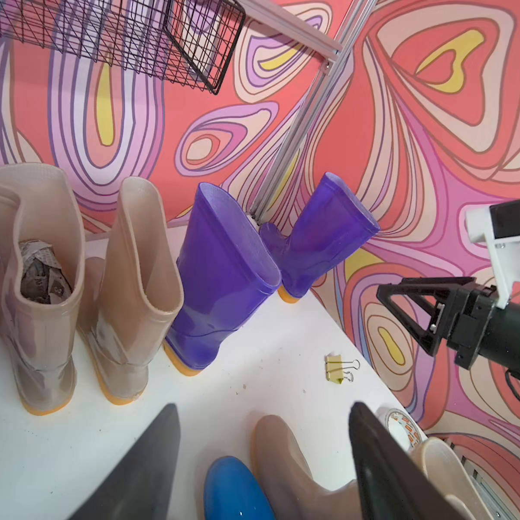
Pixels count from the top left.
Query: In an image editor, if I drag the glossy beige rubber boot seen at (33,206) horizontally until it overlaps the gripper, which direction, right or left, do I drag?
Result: right
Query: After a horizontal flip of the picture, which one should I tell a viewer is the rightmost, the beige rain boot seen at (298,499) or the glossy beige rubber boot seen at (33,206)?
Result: the glossy beige rubber boot
